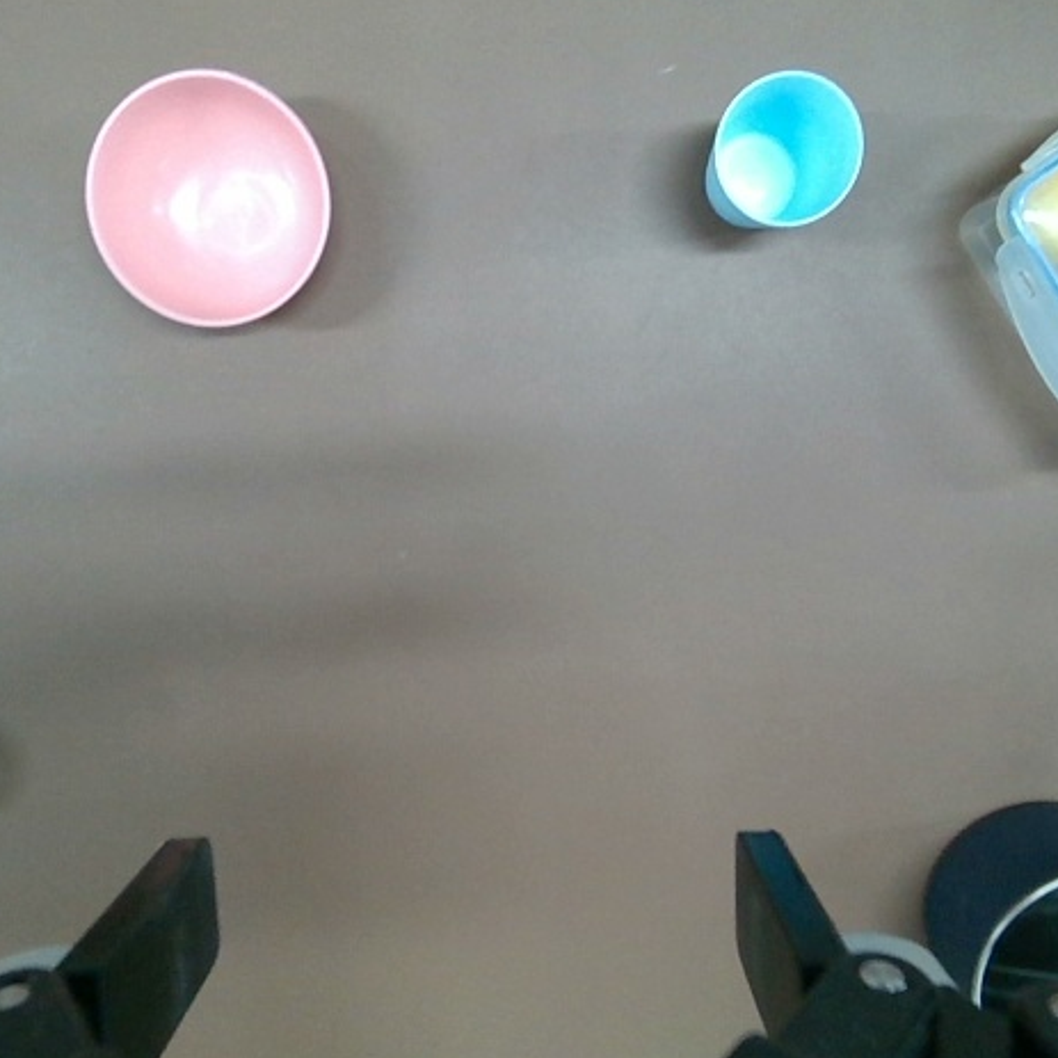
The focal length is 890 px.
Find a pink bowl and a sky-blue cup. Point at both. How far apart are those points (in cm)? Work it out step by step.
Pink bowl: pixel (204, 174), depth ≈ 51.2 cm
Sky-blue cup: pixel (784, 165), depth ≈ 52.1 cm
Offset in the image plane ≈ 34.0 cm
Depth offset = 52.1 - 51.2 = 0.9 cm
Total distance = √(offset in the image plane² + depth offset²) = √(34.0² + 0.9²) = 34.0 cm
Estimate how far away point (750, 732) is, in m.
0.60
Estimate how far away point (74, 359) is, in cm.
55.0
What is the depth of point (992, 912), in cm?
54.2
